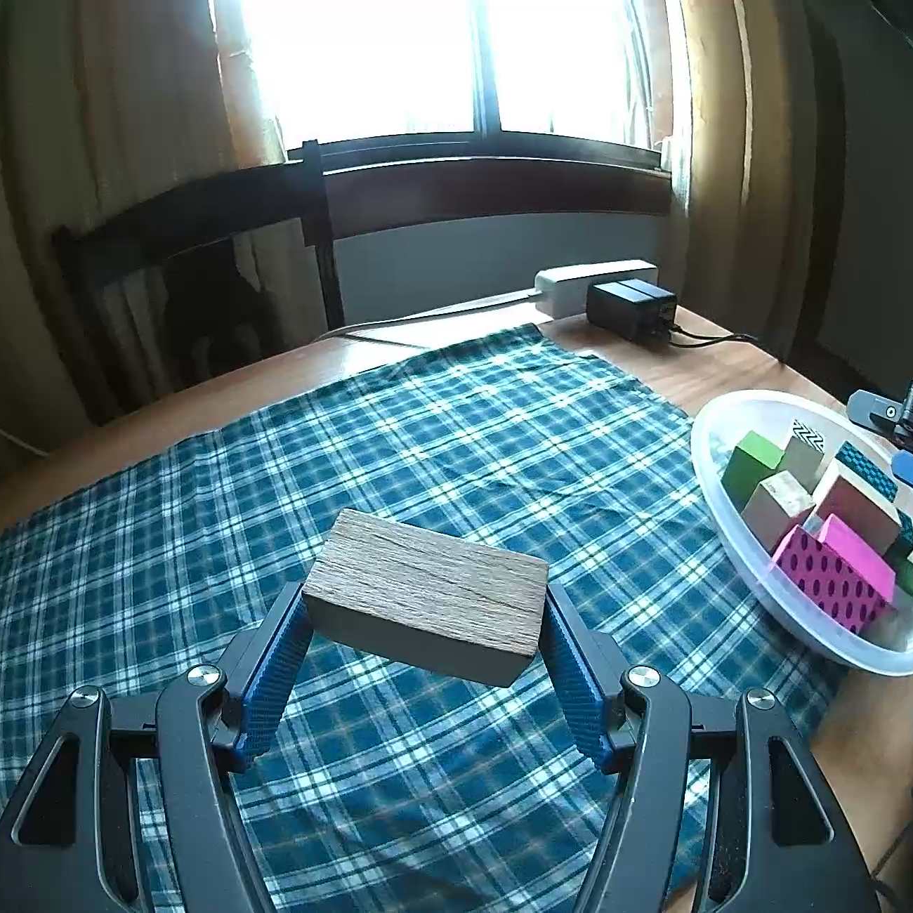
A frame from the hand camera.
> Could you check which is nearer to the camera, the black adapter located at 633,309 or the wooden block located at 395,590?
Of the black adapter located at 633,309 and the wooden block located at 395,590, the shallower in depth is the wooden block.
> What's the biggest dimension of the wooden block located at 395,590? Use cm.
Judging from the image, the wooden block located at 395,590 is about 5.8 cm long.
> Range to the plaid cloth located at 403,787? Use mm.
Along the camera's viewing axis, the plaid cloth located at 403,787 is 128 mm out.
